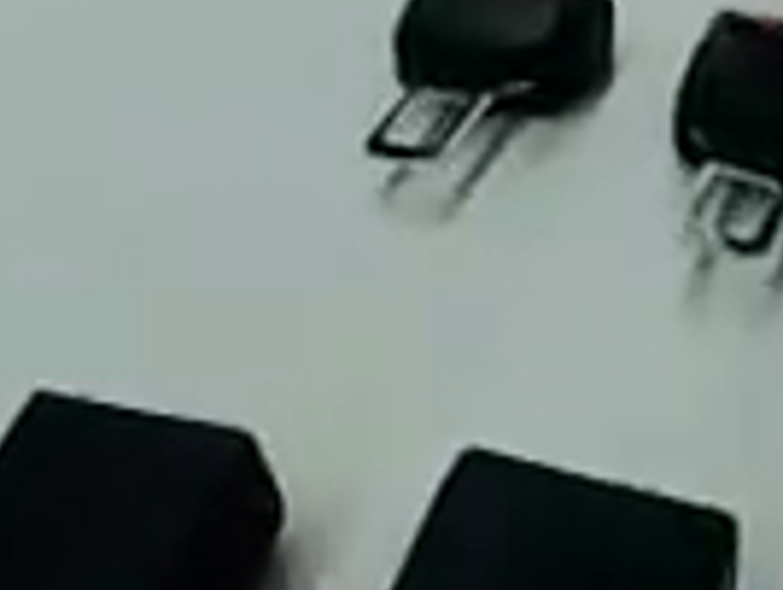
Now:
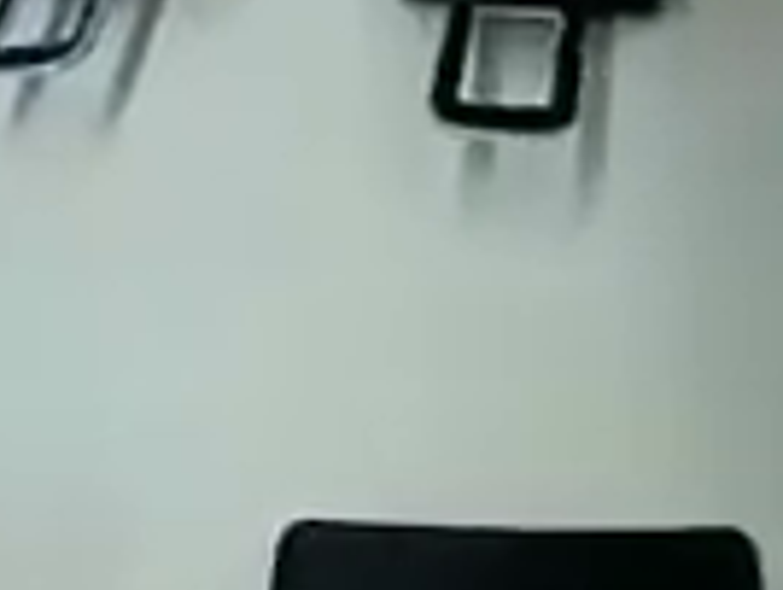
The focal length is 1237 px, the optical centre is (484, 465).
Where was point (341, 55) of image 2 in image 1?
[626, 197]
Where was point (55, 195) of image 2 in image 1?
[396, 246]
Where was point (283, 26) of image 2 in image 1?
[588, 172]
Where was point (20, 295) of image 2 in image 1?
[359, 299]
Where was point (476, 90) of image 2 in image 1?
[710, 224]
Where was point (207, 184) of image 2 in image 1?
[504, 261]
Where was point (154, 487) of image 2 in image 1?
[412, 433]
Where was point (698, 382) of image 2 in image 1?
out of view
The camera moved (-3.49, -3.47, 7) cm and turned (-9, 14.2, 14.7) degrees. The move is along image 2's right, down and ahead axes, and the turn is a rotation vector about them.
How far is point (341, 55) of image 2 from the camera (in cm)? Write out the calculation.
In image 1: (626, 197)
Lens distortion: too large to triangulate
Depth by eye ~ 19.9 cm
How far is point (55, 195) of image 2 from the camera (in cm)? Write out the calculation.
In image 1: (396, 246)
Lens distortion: too large to triangulate
Depth by eye ~ 18.4 cm
